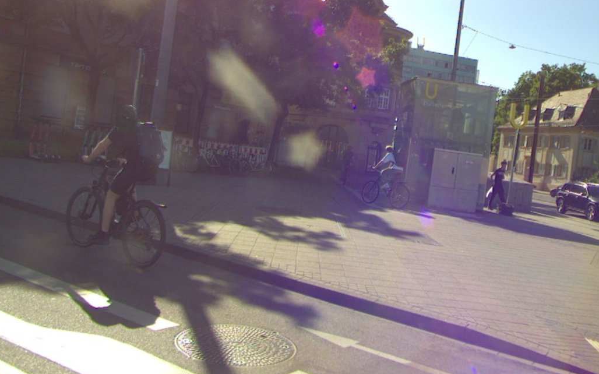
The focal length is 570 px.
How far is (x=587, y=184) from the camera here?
57947 millimetres

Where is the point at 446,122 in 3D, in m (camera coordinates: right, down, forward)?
(4.97, -2.10, 18.88)

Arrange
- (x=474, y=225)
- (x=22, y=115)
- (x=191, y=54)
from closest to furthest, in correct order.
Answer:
1. (x=474, y=225)
2. (x=191, y=54)
3. (x=22, y=115)

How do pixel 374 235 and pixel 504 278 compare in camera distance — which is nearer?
pixel 504 278

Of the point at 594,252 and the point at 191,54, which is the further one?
the point at 191,54

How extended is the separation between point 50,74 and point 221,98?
1054 centimetres

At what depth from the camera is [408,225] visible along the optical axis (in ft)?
40.4

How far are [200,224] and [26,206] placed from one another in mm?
2694

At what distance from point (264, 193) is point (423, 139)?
6.18 metres

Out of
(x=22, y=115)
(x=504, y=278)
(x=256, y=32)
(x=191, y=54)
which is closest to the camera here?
(x=504, y=278)

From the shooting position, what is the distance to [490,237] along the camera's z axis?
1203cm

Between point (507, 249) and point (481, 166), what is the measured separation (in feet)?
24.7

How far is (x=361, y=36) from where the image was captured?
100 ft

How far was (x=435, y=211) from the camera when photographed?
16746 mm

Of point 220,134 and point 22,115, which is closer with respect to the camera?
point 22,115

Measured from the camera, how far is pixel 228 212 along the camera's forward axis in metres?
11.1

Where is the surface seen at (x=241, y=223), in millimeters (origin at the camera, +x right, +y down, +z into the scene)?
(-946, 584, 9992)

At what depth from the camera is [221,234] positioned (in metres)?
8.76

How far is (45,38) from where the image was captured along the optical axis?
27386 millimetres

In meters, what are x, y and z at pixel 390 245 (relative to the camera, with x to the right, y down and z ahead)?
(1.53, 0.93, 9.48)

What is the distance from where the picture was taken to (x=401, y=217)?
13469mm

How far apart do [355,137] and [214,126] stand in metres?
16.0

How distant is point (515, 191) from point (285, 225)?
16.7m
